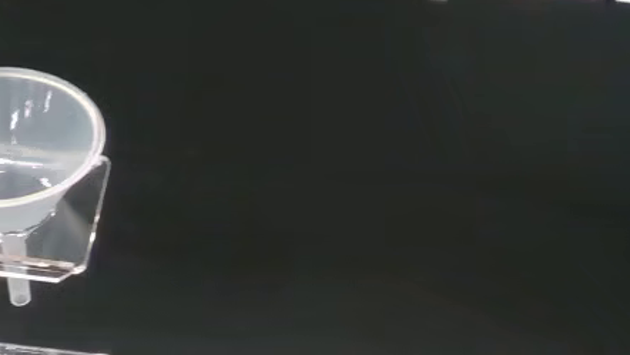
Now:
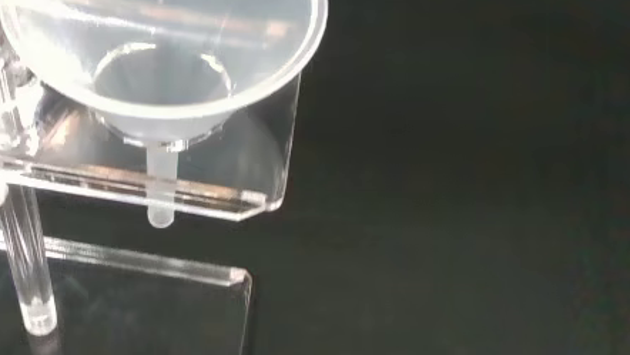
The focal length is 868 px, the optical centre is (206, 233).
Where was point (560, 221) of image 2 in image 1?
[362, 308]
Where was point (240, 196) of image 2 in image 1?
[61, 265]
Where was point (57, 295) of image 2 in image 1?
out of view
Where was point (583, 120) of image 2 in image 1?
[383, 231]
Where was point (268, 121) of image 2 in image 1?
[80, 217]
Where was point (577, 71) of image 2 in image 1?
[379, 195]
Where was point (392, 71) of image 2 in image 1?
[233, 199]
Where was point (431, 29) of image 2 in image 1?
[265, 167]
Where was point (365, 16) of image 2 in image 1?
[213, 158]
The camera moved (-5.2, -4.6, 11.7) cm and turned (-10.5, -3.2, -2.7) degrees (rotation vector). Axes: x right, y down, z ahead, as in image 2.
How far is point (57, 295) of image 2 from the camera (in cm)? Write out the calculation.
Match in image 1: out of view, so can't triangulate
Estimated depth ≈ 43.4 cm
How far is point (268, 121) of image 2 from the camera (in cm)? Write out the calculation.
Match in image 1: (80, 217)
Lens distortion: small
Corrected for the turn = (80, 217) rotated by (10.5, 3.2, 2.7) degrees = (132, 51)
Disparity in x = 132 - 268 = -136 px
Pixels from centre = 132 - 206 = -74 px
Depth = (focal length * move right - pixels from centre * move ahead) / disparity = (868 * (-5.2) - (-74) * 11.7) / (-136) = (-4513.6 - (-865.8)) / (-136) = -3647.8 / (-136) = 26.8 cm
